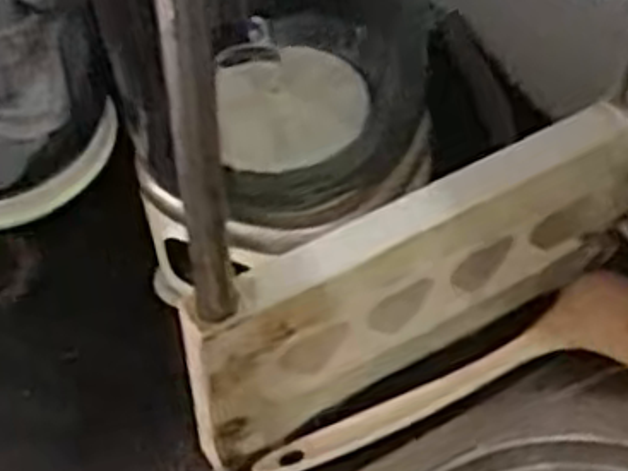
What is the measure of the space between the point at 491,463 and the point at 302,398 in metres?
0.10

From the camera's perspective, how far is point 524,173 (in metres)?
0.47

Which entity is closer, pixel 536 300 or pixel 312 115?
pixel 312 115

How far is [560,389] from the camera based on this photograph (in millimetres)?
538

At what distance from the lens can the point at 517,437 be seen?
1.739 feet

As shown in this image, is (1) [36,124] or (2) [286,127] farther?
(1) [36,124]

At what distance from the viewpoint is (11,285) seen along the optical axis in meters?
0.64

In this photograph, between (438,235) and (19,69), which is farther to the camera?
(19,69)

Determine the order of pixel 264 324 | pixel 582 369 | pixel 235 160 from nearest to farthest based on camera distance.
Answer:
1. pixel 264 324
2. pixel 235 160
3. pixel 582 369

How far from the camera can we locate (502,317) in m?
0.55

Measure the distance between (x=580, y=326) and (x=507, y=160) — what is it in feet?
0.35

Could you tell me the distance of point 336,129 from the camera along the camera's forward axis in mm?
503

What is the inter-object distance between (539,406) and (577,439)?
24 millimetres

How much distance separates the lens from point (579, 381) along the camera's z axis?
540 mm

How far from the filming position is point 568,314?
0.54 meters

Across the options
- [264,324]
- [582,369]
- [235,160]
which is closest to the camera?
[264,324]

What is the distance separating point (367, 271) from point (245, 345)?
2.38 inches

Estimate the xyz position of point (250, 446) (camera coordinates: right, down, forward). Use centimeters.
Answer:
(-3.0, 10.0, 50.9)

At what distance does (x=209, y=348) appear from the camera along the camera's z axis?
0.43 meters

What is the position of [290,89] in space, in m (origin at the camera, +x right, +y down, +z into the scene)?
(-0.011, -0.068, 0.504)

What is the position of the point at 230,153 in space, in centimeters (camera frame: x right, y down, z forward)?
(-3.8, -3.7, 49.0)

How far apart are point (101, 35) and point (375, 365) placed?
0.23 m
